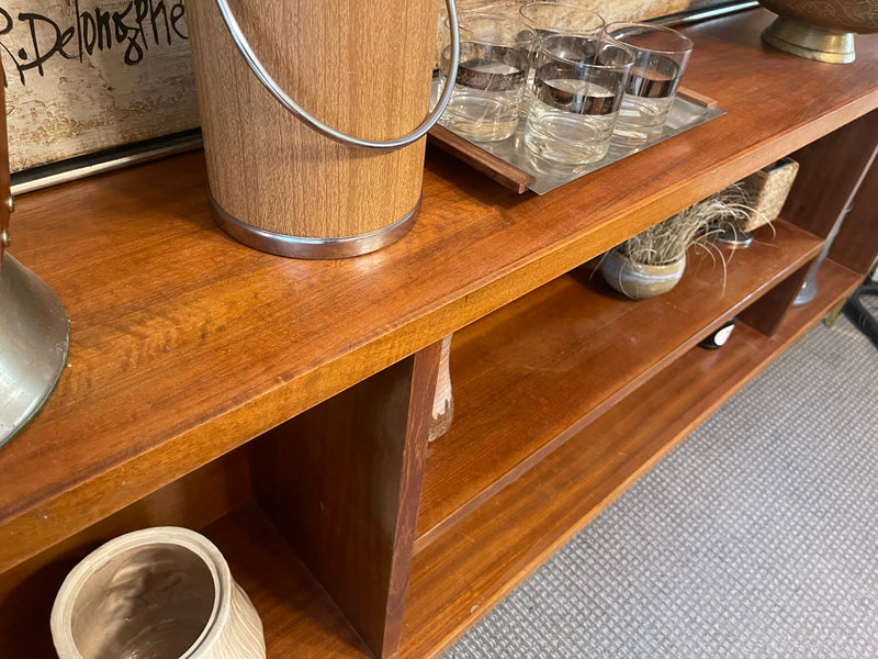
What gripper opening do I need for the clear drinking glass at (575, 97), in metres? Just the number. 0.071
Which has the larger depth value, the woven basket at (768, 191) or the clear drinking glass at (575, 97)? woven basket
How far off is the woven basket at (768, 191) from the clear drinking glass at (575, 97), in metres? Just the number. 0.486
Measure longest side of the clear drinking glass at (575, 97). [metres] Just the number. 0.104
